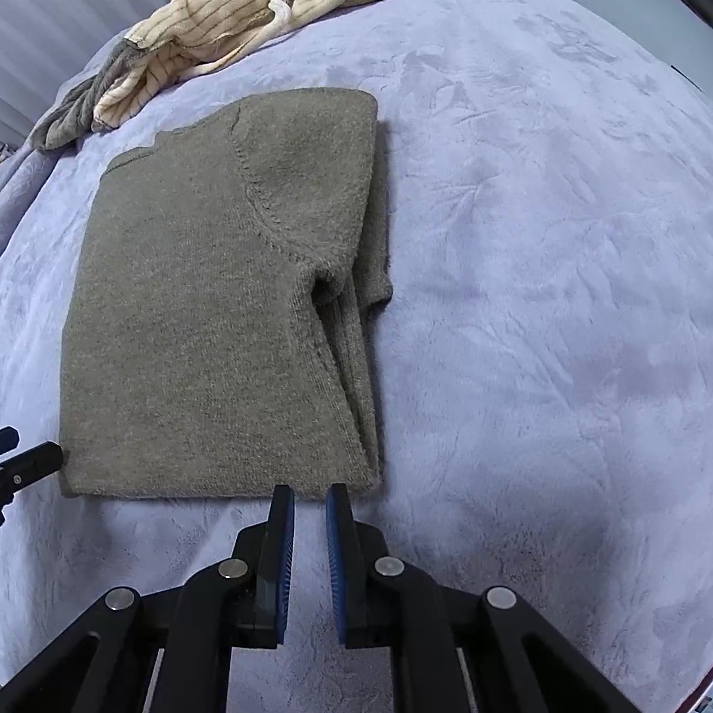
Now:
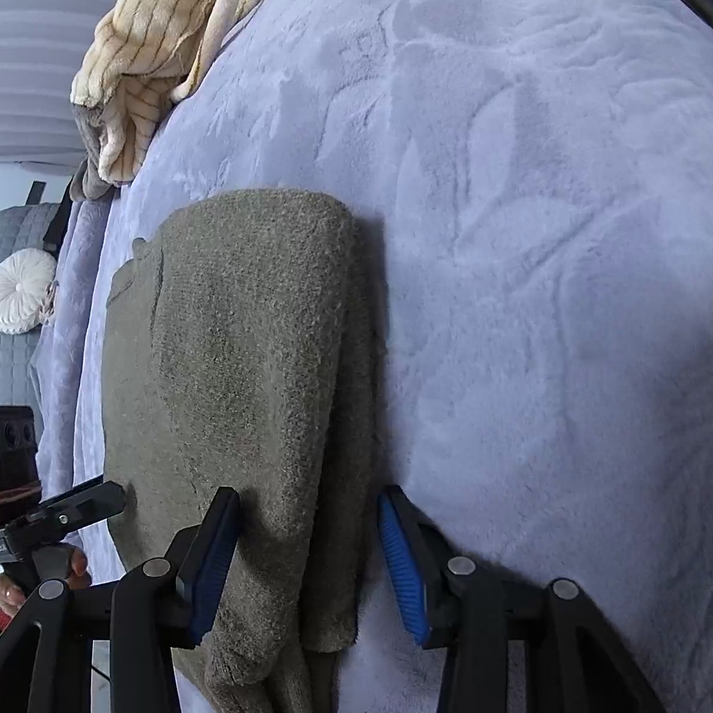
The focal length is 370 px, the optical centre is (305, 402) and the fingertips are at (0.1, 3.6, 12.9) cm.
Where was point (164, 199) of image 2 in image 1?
[194, 115]
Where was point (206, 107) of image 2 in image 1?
[251, 72]
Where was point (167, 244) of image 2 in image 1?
[249, 107]
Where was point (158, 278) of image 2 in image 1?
[235, 121]
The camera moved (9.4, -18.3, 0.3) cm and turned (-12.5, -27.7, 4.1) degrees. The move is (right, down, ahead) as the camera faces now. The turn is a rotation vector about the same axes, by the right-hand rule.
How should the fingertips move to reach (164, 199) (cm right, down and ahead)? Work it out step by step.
Same point in image 1: (194, 115)
Lens distortion: too large to triangulate
Depth ≈ 22.4 cm
Right of the camera ≈ -10.3 cm
Down from the camera ≈ -14.7 cm
From the fingertips = (right, down, depth) - fingertips = (-10.3, -14.7, 22.4) - (0.1, 3.6, 12.9) = (-10.4, -18.3, 9.5) cm
Between the fingers? no
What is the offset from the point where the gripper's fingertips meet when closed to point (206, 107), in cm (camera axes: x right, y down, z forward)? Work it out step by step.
Same point in image 1: (251, 72)
Lens distortion: too large to triangulate
Depth ≈ 18.1 cm
Right of the camera ≈ -6.6 cm
Down from the camera ≈ -19.7 cm
From the fingertips = (right, down, depth) - fingertips = (-6.6, -19.7, 18.1) - (0.1, 3.6, 12.9) = (-6.7, -23.3, 5.2) cm
Between the fingers? no
